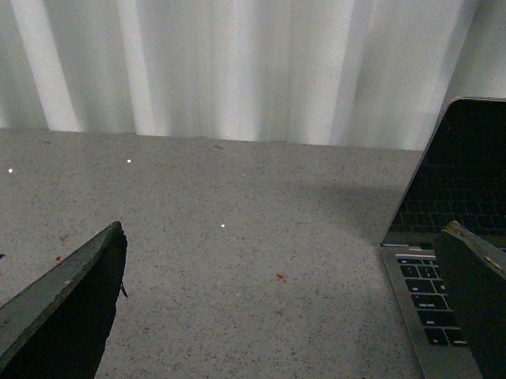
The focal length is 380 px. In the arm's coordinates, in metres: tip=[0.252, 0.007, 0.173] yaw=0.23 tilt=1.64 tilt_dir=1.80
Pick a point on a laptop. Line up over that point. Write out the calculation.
Laptop: at (475, 207)
Spot straight below the gripper: below the picture
Offset right in the picture ≈ 0.225 m
Offset up in the picture ≈ 0.231 m
Picture right, in the arm's axes = (cos(yaw), sin(yaw)) = (cos(0.23), sin(0.23)) = (0.974, 0.228)
Picture up, in the arm's axes = (-sin(yaw), cos(yaw)) = (-0.228, 0.974)
Move = offset right × picture right + offset up × picture up = 0.225 × (0.974, 0.228) + 0.231 × (-0.228, 0.974) = (0.166, 0.276) m
New position = tip + move = (0.252, 0.007) + (0.166, 0.276) = (0.418, 0.283) m
Distance to move = √(0.166² + 0.276²) = 0.322 m
Lined up already (within 0.02 m)? 0.322 ≥ 0.02, so no
